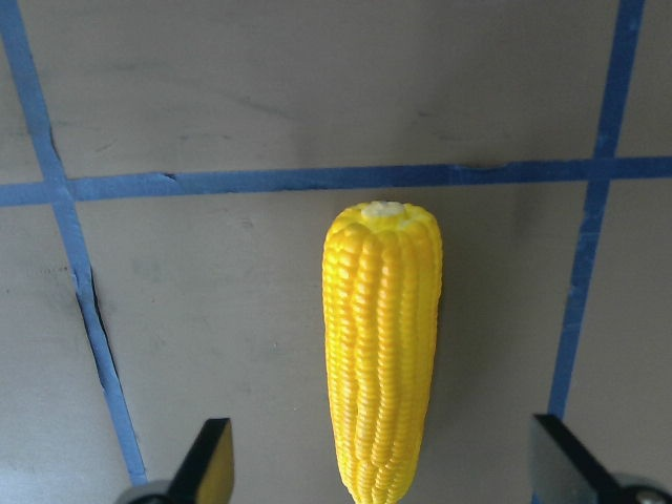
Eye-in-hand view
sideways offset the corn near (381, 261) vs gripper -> right by 3 mm
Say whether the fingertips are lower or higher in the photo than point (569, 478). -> higher
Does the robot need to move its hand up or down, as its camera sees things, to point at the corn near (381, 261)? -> up
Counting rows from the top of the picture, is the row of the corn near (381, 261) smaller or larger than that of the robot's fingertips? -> smaller
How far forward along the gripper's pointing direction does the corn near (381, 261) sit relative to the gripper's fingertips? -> 25 mm
